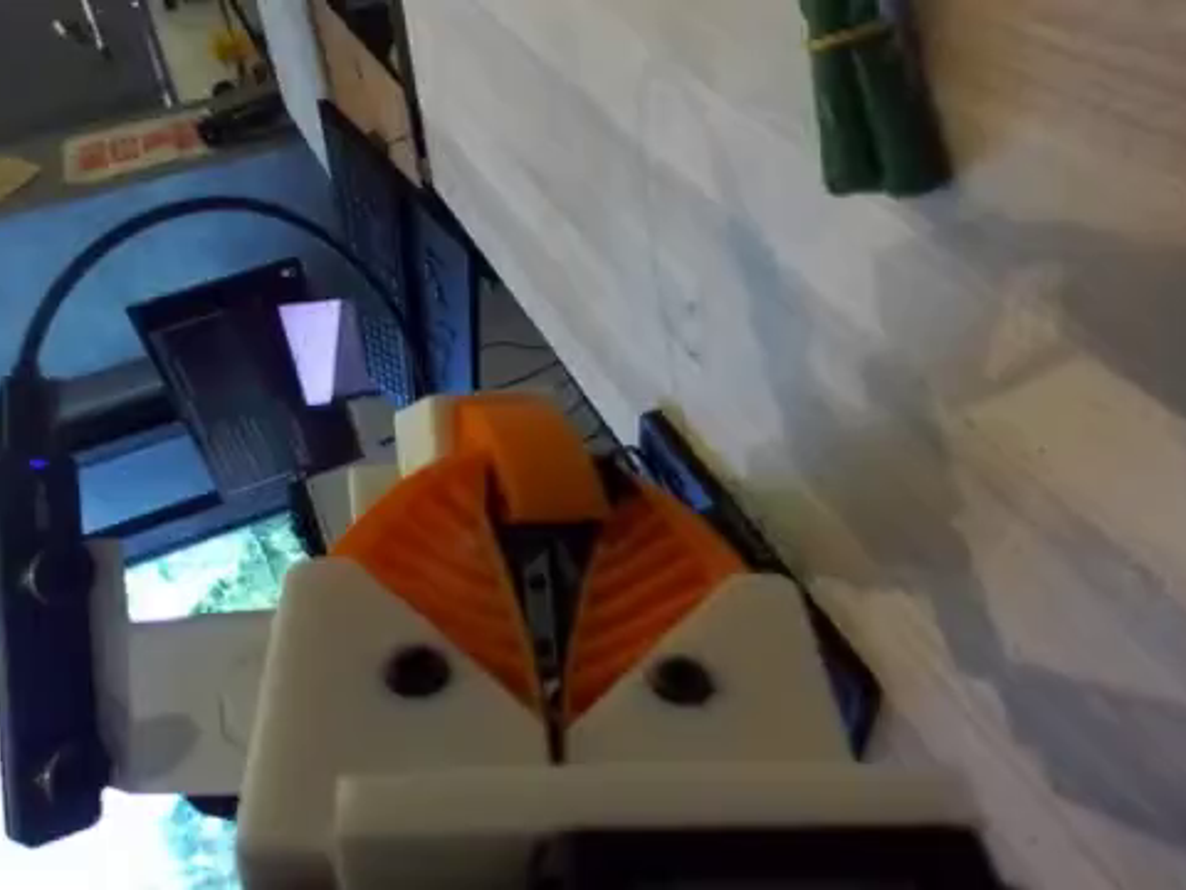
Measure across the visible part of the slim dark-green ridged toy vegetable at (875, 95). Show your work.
Physical span ~ 3.0 cm
Endpoints: (815, 104), (925, 88)
Apparent span = sqrt((925 - 815)**2 + (104 - 88)**2) = 111 px
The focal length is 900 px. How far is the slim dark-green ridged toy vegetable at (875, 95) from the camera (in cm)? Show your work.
Distance from the camera = focal length * physical span / apparent span = 900 * 3.0 / 111 = 24.3 cm
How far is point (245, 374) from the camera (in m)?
2.083
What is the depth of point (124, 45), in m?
5.167
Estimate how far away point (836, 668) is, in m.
0.394
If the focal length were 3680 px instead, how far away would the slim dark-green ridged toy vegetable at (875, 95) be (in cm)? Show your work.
Distance from the camera = focal length * physical span / apparent span = 3680 * 3.0 / 111 = 99.5 cm
